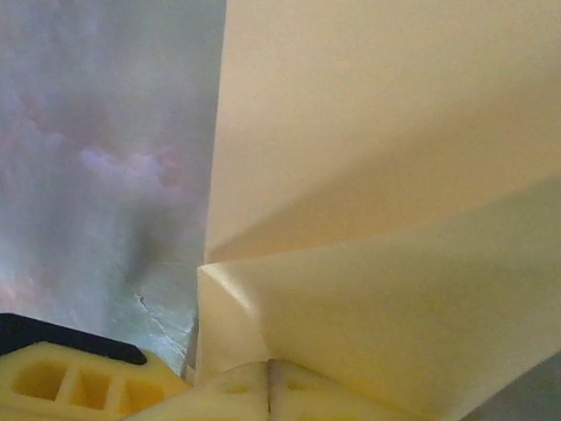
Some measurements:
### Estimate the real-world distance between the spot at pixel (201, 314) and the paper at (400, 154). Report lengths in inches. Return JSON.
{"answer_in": 2.4}

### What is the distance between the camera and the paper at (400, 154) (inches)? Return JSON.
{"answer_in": 2.8}

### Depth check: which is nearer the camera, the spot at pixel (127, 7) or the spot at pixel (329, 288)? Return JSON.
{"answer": "spot at pixel (329, 288)"}

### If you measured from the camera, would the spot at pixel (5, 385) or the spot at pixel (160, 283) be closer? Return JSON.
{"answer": "spot at pixel (5, 385)"}

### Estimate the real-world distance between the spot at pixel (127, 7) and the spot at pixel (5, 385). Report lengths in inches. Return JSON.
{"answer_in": 3.4}

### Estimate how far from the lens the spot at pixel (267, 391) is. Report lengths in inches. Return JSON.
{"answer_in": 3.0}

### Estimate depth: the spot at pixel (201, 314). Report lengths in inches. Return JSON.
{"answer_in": 4.2}

